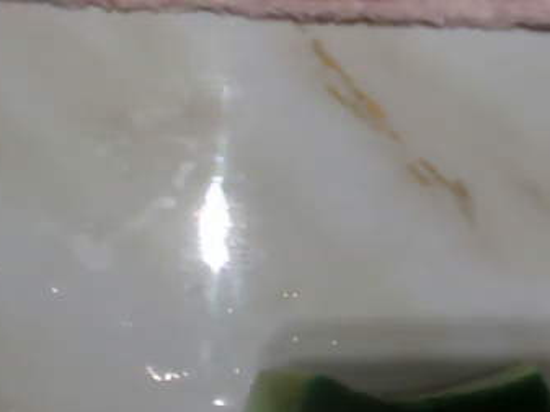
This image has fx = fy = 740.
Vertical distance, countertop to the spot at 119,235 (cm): 0
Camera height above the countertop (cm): 23
